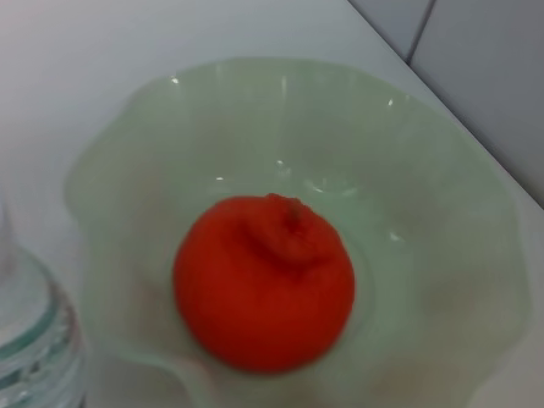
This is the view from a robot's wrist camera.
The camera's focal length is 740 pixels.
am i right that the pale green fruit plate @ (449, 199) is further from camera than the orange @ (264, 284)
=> Yes.
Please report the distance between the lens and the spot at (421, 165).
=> 41.0 centimetres.
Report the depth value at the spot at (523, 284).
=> 37.9 centimetres.
